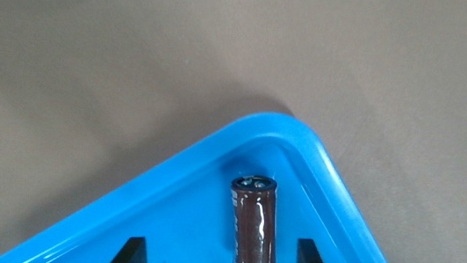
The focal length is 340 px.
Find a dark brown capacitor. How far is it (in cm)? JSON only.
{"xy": [255, 228], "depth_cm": 21.0}
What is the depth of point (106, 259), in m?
0.25
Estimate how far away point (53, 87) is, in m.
0.23
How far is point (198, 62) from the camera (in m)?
0.22
